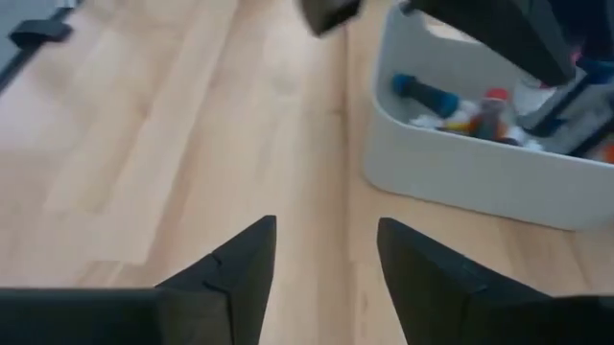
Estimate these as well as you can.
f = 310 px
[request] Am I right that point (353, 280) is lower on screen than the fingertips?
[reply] yes
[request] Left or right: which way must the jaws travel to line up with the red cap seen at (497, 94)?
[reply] right
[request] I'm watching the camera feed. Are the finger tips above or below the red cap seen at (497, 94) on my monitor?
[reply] below
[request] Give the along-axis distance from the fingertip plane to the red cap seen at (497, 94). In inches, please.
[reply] 6.5 inches
